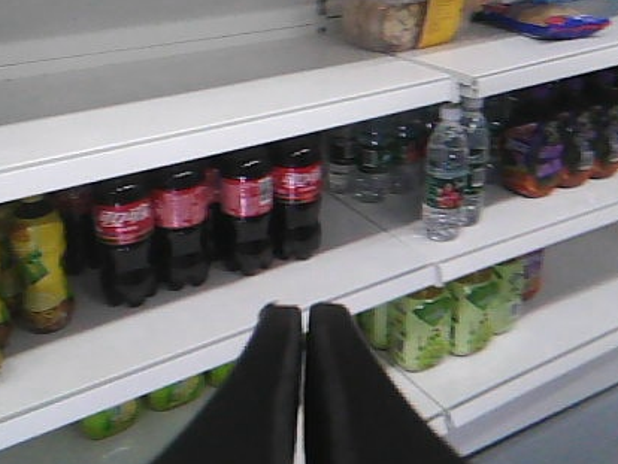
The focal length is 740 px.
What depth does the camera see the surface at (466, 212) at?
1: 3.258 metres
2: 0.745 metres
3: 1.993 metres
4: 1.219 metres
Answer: 4: 1.219 metres
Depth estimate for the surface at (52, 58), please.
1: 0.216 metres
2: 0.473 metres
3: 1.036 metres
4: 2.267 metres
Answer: 3: 1.036 metres
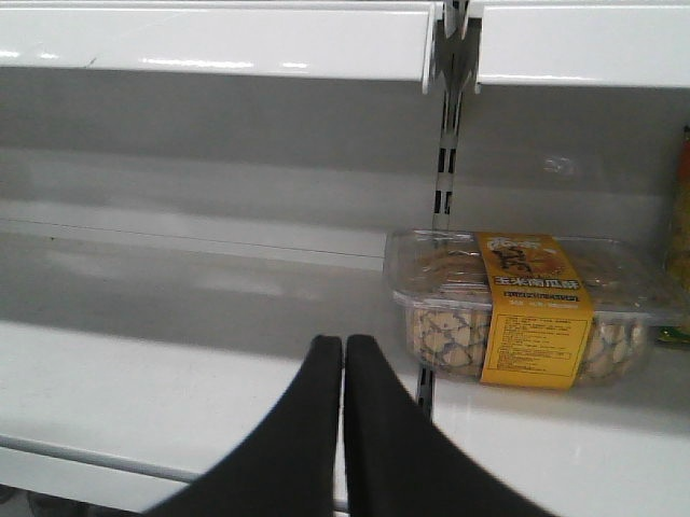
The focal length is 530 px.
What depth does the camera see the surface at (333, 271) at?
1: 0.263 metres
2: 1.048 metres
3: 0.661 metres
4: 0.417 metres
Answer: 3: 0.661 metres
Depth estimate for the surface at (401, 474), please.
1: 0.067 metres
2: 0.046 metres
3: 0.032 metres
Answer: 1: 0.067 metres
